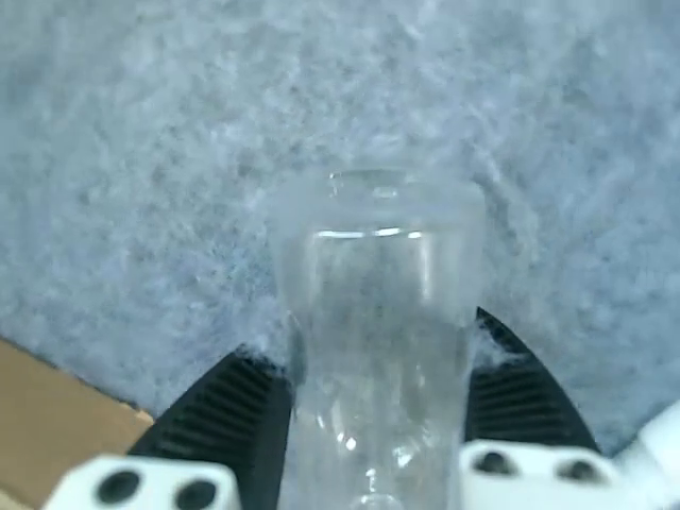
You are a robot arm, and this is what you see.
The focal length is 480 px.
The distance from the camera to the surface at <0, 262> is 12.4 cm.
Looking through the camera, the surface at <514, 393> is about 9.4 cm away.
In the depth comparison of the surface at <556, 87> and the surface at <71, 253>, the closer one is the surface at <556, 87>.
